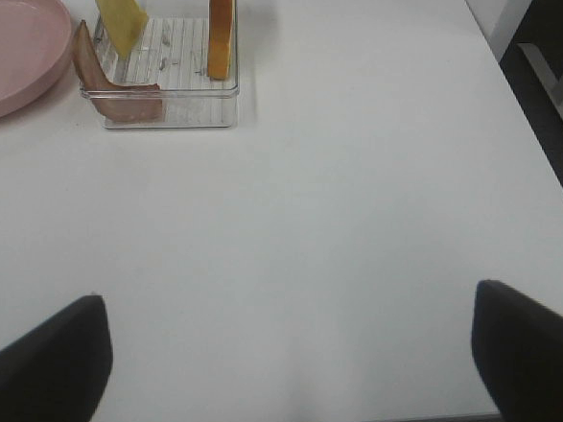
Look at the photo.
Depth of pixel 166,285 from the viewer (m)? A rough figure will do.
Roughly 0.36 m from the viewpoint.

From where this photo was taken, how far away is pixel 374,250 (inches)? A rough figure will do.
Its depth is about 15 in.

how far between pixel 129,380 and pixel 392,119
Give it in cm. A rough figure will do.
~32 cm

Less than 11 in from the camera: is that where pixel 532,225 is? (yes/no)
no

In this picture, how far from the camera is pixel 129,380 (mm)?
Maybe 321 mm.

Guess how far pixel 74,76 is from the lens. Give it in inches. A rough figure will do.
Approximately 19 in.

